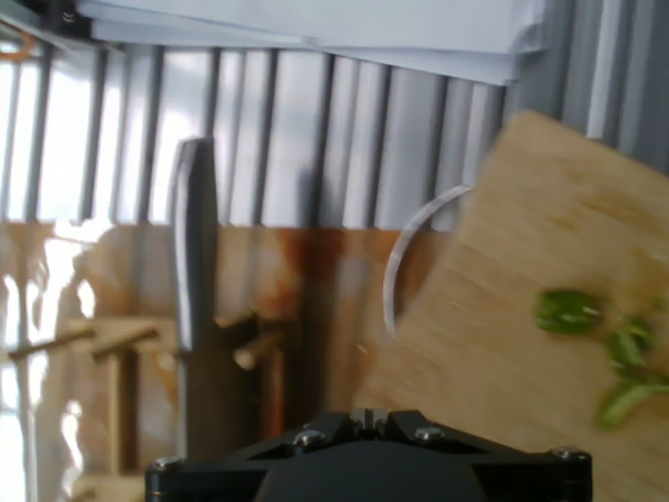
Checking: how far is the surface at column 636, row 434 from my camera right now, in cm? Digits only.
39.0

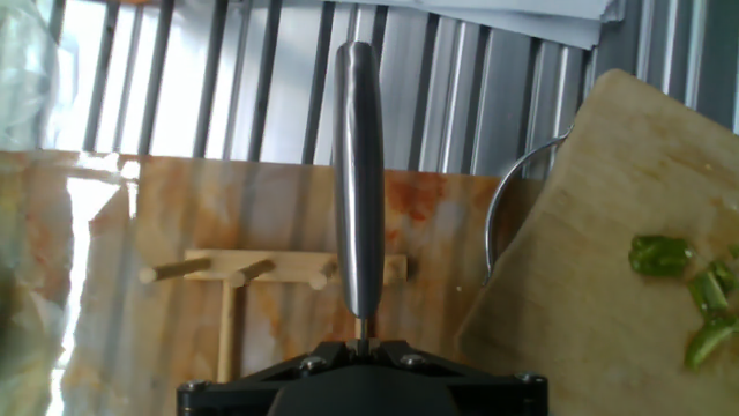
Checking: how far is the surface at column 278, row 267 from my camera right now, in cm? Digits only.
37.4

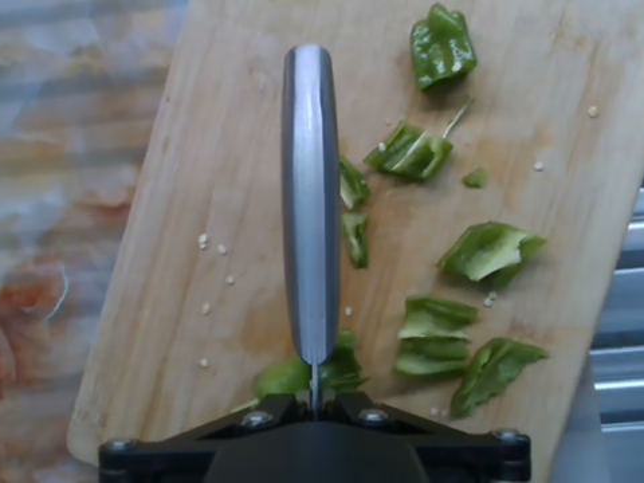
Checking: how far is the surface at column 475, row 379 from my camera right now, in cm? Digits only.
28.6

